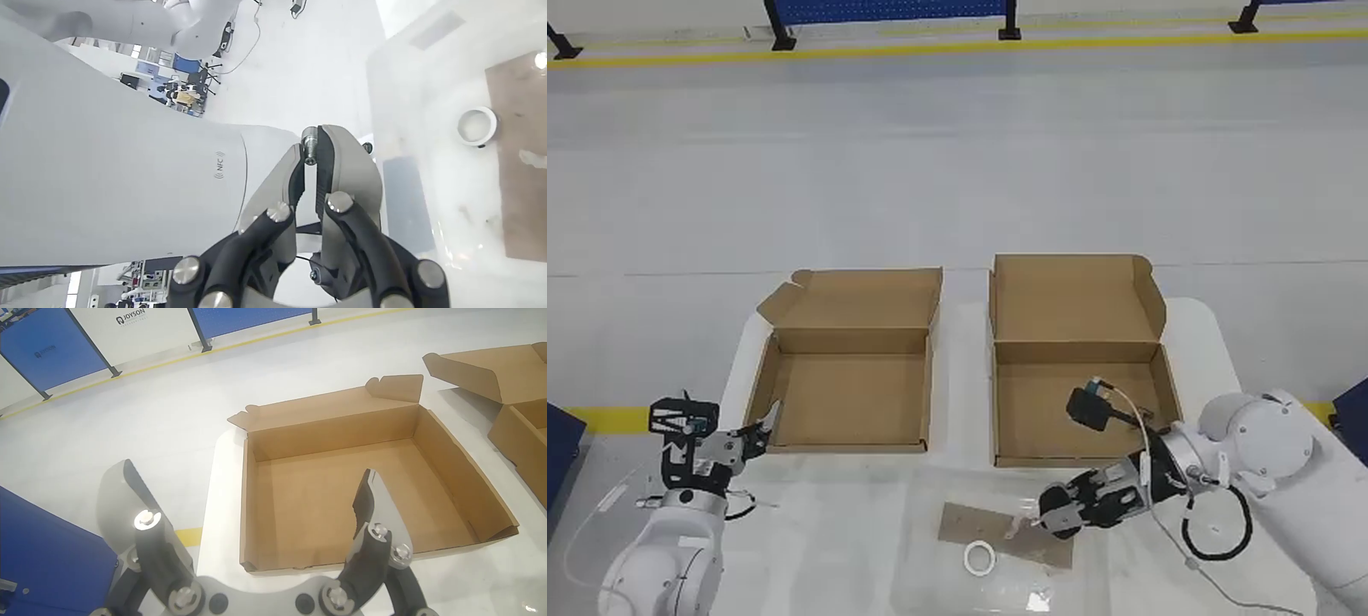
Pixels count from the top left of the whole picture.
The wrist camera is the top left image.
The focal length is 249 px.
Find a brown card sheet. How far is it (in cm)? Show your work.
Location: (531, 203)
Endpoints: (520, 56), (542, 261)
Size in the image = √((542 − 520)² + (261 − 56)²) = 206 px
Physical size ≈ 21.7 cm
Depth = focal length × physical size ÷ size in the image = 249 × 21.7 ÷ 206 = 26.2 cm
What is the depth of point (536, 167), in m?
0.242
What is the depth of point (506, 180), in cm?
26.3
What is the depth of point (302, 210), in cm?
41.0
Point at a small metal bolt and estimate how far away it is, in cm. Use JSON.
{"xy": [309, 138], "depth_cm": 12.8}
